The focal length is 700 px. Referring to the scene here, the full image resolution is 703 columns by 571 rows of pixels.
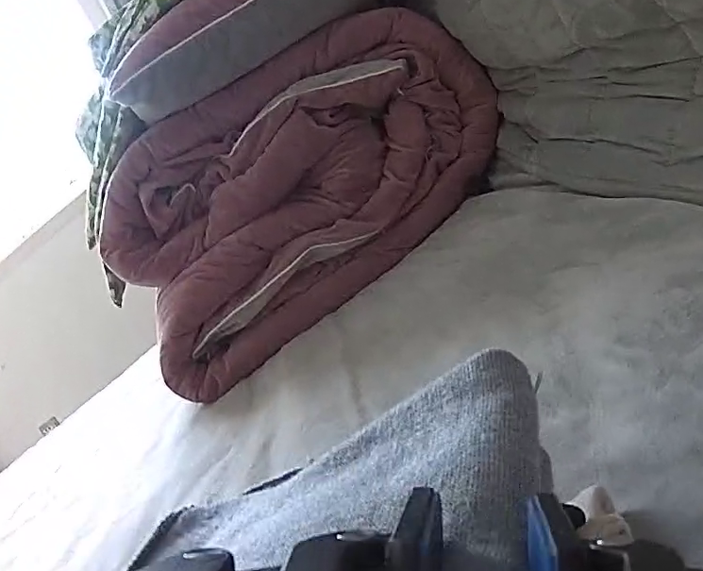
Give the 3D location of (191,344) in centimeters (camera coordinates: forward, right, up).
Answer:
(78.8, -18.4, -6.4)

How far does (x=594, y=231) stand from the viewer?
432 mm

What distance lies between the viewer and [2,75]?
2.348 m

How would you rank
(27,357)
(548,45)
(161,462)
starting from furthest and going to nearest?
(27,357)
(161,462)
(548,45)

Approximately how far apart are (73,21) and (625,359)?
2.572 meters

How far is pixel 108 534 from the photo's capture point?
590 millimetres

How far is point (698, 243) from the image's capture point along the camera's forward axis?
32.2cm

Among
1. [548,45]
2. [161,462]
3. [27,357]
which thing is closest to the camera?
[548,45]

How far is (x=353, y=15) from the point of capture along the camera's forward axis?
0.818 meters

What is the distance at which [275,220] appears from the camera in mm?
796

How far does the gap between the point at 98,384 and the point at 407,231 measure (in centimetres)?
190.8

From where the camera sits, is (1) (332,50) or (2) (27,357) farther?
(2) (27,357)

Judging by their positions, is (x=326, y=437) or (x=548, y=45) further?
(x=548, y=45)

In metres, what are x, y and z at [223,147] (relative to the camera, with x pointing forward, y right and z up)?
(0.811, -0.153, 0.161)

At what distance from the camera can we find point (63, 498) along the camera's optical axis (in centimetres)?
85.6

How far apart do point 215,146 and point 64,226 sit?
69.13 inches

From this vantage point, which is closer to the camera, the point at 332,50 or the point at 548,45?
the point at 548,45

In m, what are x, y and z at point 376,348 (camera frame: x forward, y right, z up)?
(0.548, 0.020, -0.049)

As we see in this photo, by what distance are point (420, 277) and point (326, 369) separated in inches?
4.93

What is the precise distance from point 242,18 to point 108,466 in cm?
55.3

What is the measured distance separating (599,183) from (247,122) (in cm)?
44.9

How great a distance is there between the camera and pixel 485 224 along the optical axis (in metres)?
0.632

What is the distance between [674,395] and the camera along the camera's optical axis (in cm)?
25.3
